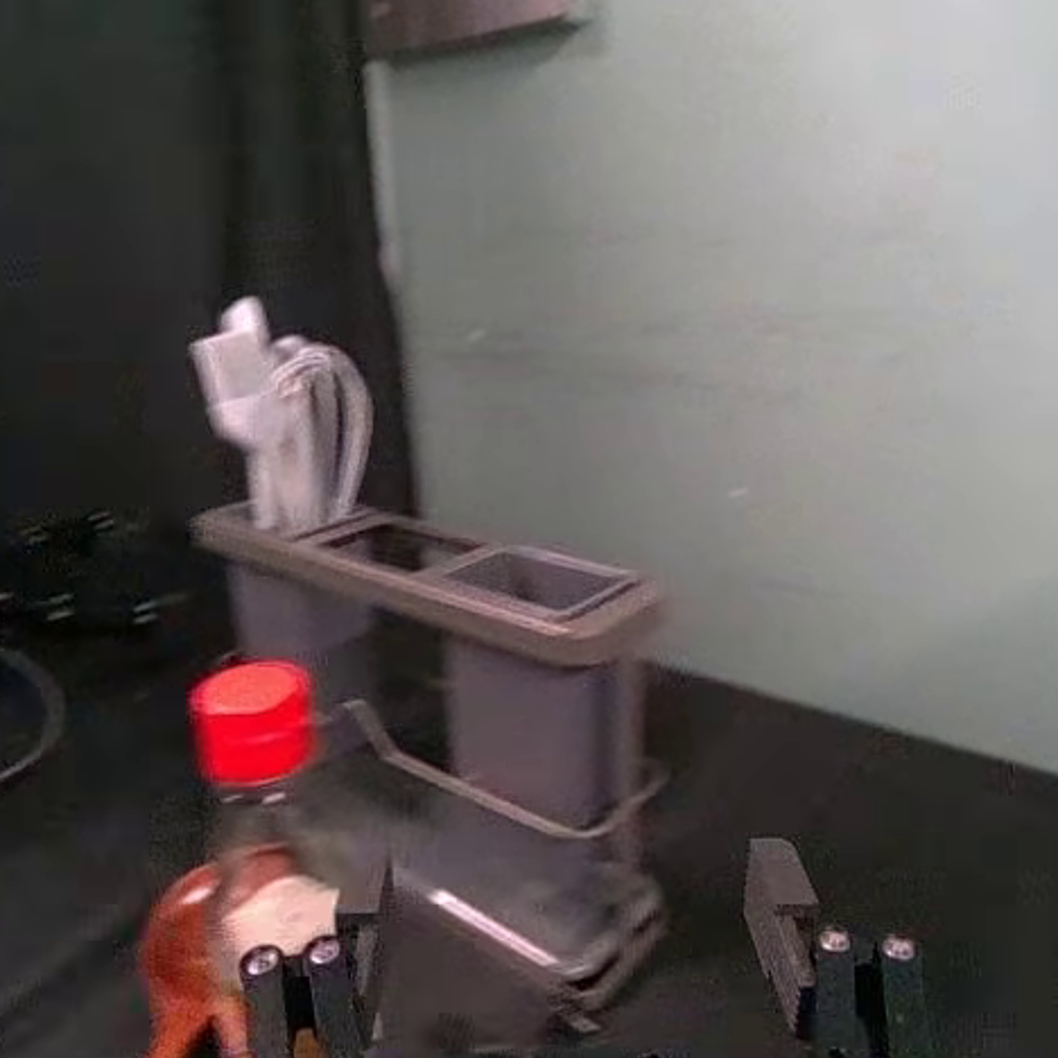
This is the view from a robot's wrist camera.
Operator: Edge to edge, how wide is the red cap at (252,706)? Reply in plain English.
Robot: Probably around 3.0 cm.
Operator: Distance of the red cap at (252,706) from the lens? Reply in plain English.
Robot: Maybe 23.1 cm.
